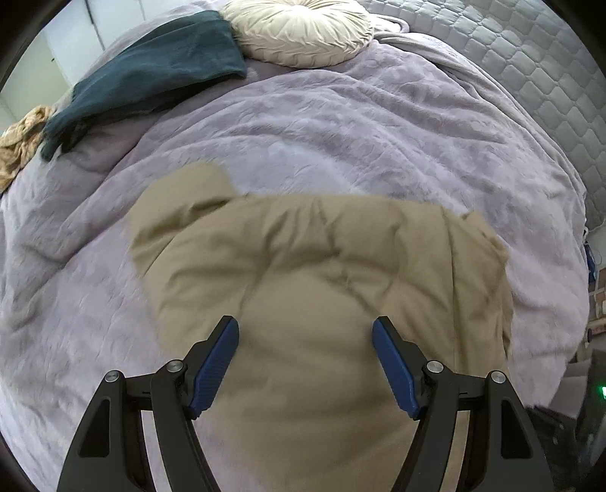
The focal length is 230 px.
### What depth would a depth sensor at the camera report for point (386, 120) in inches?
approximately 12.8 in

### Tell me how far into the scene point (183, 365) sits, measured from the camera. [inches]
approximately 2.9 in

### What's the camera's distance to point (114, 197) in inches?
approximately 8.5 in

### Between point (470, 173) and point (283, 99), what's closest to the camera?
point (470, 173)

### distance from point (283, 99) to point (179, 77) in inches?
approximately 7.9 in

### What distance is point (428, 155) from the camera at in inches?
approximately 12.0 in

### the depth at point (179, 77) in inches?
approximately 10.9 in

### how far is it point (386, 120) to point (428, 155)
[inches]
approximately 3.6 in

